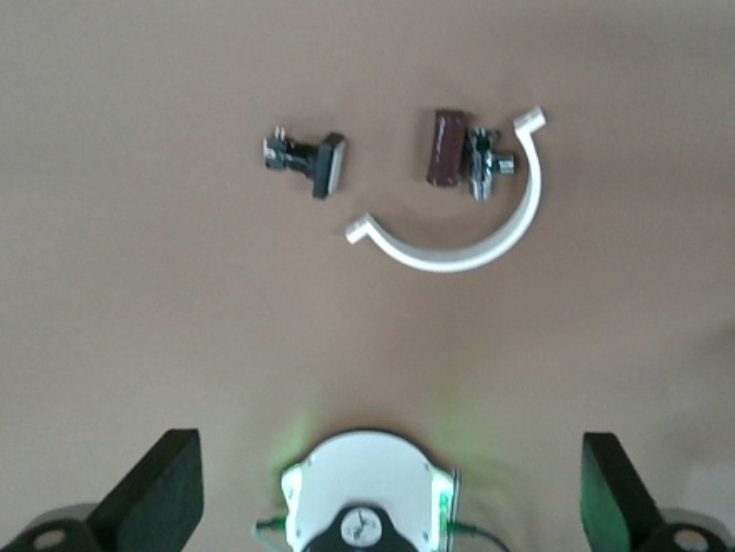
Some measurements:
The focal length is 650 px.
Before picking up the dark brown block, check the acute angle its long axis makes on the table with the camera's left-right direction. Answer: 86°
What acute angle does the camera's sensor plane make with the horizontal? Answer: 31°
